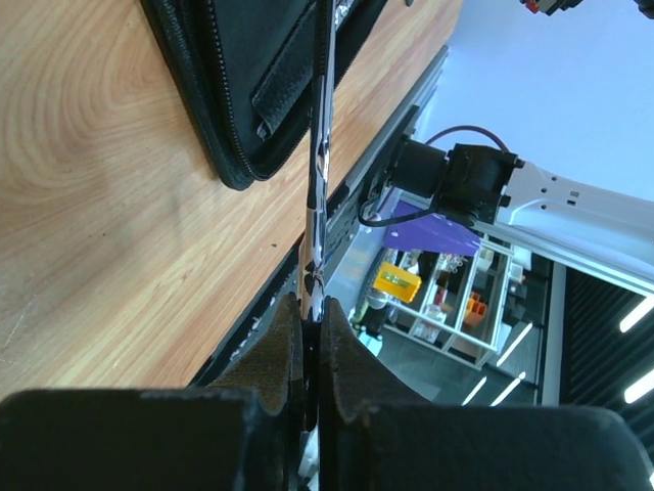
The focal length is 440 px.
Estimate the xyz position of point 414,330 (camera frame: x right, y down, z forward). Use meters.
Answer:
(0.839, 0.825, 4.282)

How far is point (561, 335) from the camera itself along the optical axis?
4.204 metres

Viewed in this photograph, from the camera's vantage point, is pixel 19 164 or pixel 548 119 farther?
pixel 548 119

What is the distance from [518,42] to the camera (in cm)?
69.2

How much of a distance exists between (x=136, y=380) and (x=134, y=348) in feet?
0.063

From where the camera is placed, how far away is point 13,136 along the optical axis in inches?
3.41

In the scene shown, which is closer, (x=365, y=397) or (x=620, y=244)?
(x=365, y=397)

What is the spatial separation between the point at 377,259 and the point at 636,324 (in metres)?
3.360

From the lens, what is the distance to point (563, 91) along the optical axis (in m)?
0.711

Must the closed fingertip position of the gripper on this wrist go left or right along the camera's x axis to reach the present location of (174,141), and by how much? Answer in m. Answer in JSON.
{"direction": "left", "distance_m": 0.043}

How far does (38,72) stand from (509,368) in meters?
4.552

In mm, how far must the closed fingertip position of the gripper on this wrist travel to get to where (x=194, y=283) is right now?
67

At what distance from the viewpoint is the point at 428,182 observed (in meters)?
0.537

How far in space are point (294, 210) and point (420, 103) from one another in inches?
18.13

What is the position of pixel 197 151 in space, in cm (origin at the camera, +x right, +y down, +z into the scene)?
(-4.5, -3.2, 15.2)

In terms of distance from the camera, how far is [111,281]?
0.444 ft

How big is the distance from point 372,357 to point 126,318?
3.91 inches

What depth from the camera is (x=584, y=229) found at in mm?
469

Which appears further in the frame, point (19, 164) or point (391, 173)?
point (391, 173)

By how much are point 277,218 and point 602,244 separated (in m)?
0.381

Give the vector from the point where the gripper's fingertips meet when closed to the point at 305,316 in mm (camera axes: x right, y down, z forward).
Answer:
(0, 0, -33)

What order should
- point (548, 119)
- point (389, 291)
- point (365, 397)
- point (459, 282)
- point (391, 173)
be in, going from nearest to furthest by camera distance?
point (365, 397) → point (391, 173) → point (548, 119) → point (389, 291) → point (459, 282)

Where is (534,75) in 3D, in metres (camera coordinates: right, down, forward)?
(0.333, -0.273, 0.715)

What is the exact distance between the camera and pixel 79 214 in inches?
4.38

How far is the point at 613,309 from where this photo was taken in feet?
12.102

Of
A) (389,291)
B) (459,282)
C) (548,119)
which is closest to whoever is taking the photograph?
(548,119)

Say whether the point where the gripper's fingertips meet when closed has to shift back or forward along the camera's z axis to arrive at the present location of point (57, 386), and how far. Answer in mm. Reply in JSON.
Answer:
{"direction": "back", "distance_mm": 19}
